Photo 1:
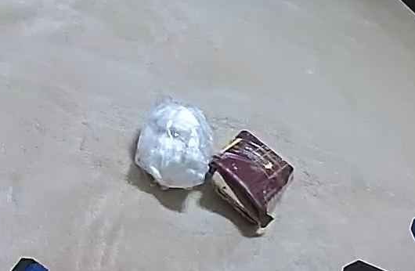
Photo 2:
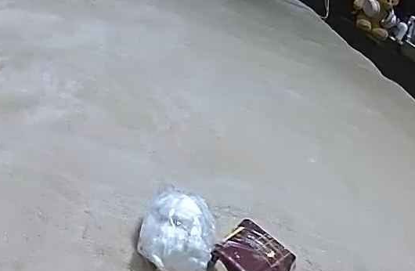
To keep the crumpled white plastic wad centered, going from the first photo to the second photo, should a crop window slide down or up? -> Down.
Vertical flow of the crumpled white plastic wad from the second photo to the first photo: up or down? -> Up.
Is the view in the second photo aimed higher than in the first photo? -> Yes.
